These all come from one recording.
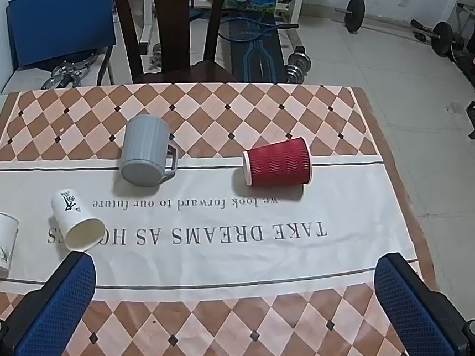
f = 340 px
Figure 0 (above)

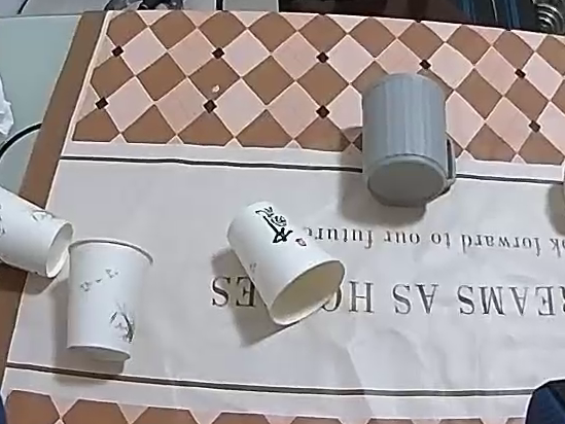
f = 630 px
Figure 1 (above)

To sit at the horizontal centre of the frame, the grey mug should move left.
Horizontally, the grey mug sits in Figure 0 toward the left.
